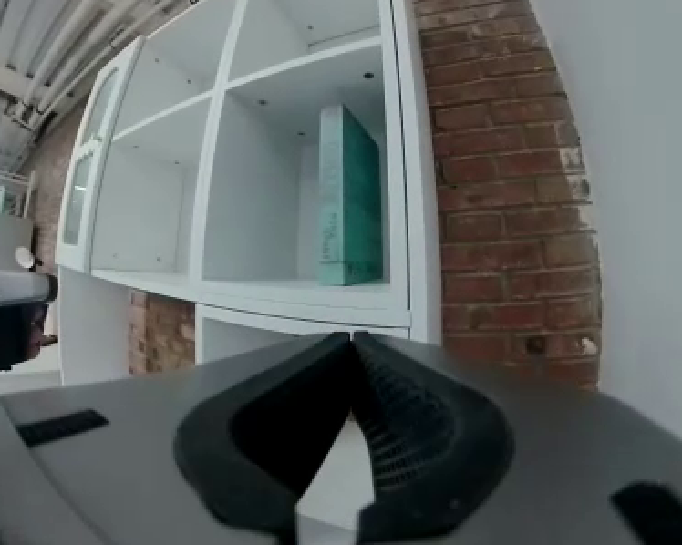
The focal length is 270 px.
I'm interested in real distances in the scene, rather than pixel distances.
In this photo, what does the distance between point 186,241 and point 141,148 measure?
276 millimetres

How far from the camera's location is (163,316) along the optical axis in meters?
0.878

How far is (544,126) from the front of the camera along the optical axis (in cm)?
42.6

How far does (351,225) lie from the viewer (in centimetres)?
35.4

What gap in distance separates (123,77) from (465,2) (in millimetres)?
943

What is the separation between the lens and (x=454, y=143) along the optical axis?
50.1 centimetres

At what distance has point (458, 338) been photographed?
1.715 feet

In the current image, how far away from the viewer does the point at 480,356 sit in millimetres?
507

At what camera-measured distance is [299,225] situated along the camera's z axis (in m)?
0.567

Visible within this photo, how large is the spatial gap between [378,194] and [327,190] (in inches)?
5.54

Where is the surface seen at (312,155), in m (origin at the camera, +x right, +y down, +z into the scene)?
(-0.063, -0.249, 0.553)

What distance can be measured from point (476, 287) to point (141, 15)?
1.997 m

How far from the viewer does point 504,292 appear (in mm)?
486

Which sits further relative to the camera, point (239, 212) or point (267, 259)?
point (267, 259)

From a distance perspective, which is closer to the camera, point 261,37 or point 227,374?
point 227,374

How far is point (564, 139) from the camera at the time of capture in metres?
0.413

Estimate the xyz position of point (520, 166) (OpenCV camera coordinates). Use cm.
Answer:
(35.7, -19.2, 45.5)

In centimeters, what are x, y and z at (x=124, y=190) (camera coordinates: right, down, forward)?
(-54.3, -17.5, 56.8)

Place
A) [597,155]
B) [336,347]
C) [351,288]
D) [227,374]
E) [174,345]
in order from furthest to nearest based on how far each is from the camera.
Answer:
[174,345] > [597,155] > [351,288] > [336,347] > [227,374]

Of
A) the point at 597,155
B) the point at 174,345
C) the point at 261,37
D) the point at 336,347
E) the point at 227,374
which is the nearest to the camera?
the point at 227,374

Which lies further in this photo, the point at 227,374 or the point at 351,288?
the point at 351,288

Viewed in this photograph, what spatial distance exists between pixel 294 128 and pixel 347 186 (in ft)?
0.776

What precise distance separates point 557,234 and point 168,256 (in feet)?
3.050
